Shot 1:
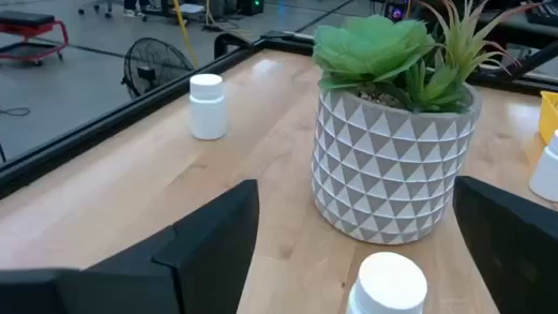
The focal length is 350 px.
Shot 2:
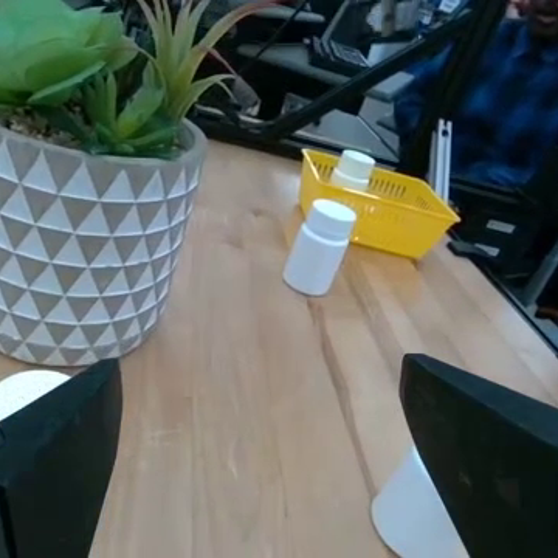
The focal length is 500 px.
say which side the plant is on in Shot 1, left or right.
Right.
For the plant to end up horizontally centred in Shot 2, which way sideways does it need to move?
Right.
